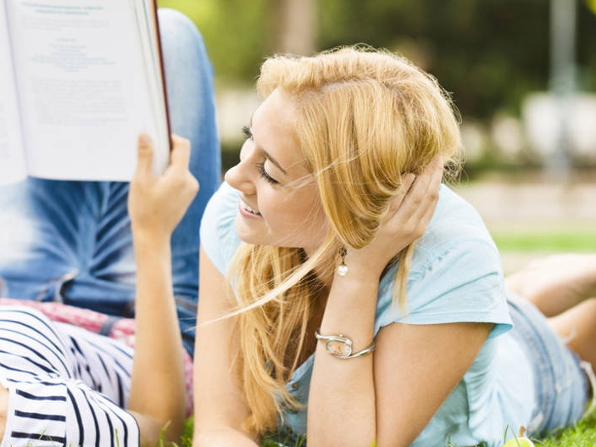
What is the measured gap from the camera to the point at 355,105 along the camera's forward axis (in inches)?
82.3

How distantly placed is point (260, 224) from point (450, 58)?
2760 cm

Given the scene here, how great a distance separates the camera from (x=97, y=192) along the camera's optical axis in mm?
3473

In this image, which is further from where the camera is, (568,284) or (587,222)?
(587,222)

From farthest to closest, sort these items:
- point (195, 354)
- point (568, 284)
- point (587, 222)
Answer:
point (587, 222) > point (568, 284) > point (195, 354)

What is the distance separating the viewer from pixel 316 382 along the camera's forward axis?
7.50 feet

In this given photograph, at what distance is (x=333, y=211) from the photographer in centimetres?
209

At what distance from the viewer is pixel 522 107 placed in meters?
29.5

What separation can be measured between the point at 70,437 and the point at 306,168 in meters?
0.87

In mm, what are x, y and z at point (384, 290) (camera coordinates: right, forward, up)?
(197, 2288, -153)

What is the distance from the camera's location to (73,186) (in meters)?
3.46

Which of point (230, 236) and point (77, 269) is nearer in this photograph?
point (230, 236)

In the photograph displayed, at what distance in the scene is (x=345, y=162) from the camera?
2.06m

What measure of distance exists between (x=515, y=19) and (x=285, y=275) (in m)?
27.4

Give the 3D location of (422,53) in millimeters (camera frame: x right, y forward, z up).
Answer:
(3616, 29202, 4928)

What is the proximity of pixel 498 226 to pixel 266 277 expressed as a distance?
1047cm

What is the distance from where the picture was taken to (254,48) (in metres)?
29.8

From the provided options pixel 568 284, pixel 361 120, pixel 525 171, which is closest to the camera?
pixel 361 120

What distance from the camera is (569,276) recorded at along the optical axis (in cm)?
323

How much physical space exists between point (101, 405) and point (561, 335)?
5.53 ft

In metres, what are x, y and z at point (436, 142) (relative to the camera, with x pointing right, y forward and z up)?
(0.29, 2.12, 0.17)

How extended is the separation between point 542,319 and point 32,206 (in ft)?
5.65

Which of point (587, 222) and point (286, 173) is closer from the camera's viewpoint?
point (286, 173)
